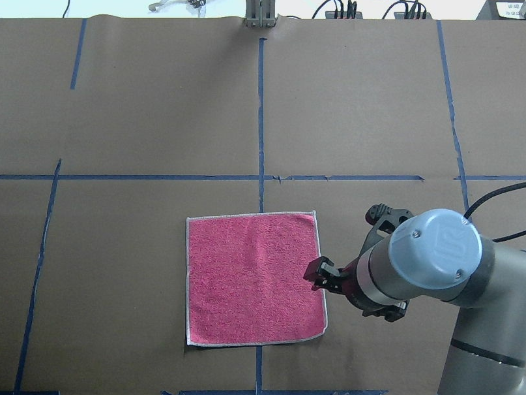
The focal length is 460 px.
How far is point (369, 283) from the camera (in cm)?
54.1
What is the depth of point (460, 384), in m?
0.470
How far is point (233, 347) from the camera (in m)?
0.782
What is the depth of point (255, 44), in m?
1.015
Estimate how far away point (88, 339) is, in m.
0.787
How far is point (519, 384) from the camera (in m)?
0.460
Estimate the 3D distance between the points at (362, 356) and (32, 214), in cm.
66.1
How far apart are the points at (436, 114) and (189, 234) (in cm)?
56.6
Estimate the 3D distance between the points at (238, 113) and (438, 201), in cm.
43.8
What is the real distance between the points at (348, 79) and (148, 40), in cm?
45.4
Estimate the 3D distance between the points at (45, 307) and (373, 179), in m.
0.650
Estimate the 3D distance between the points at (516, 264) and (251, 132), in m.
0.604
